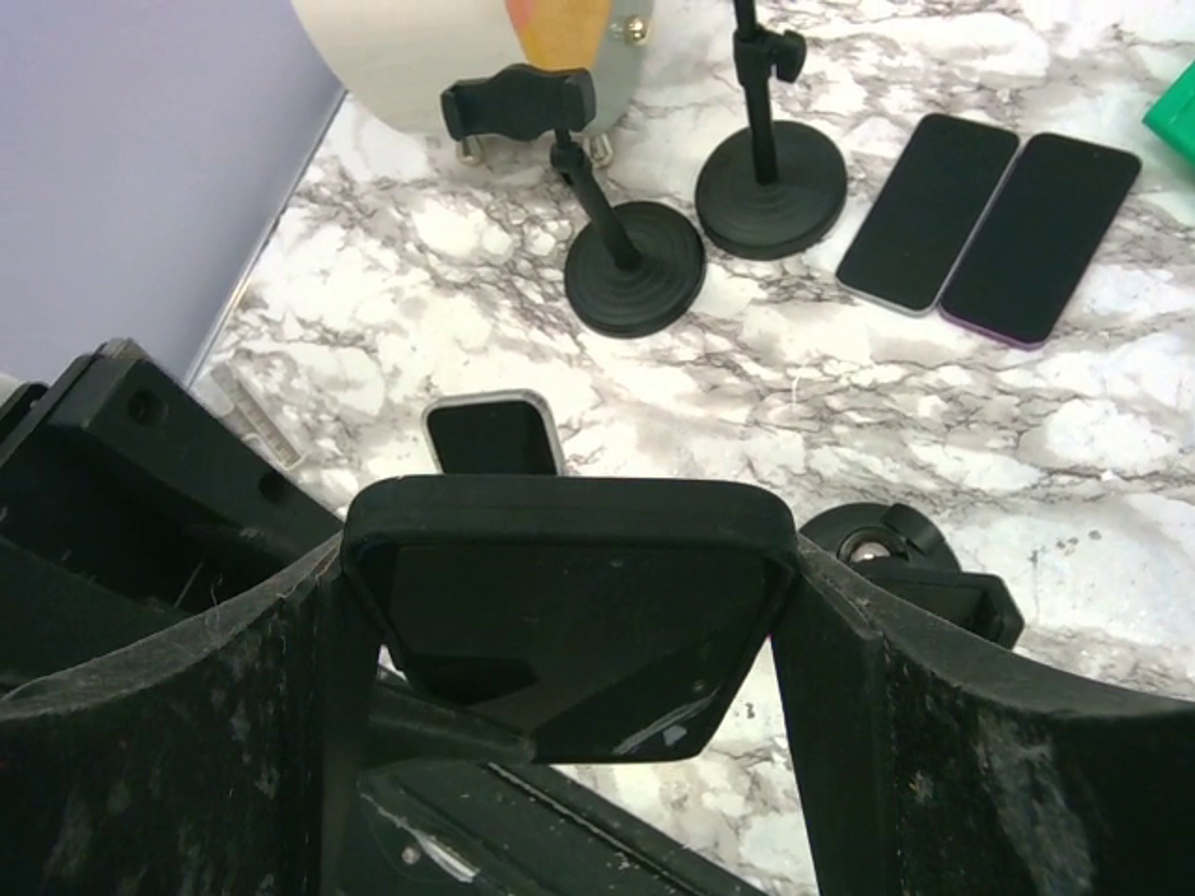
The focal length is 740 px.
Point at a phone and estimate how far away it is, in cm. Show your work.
Position in the image: (947, 172)
Edges: (878, 300), (974, 122)
Size in pixels = √((974 - 878)² + (300 - 122)²) = 202 px
Physical size ≈ 14.5 cm
Depth = focal length · physical size / size in pixels = 740 · 14.5 / 202 = 53.1 cm
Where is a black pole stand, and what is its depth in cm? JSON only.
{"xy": [637, 262], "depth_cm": 55.2}
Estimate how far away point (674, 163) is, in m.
0.589
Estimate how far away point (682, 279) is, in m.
0.542
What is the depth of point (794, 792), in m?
0.444
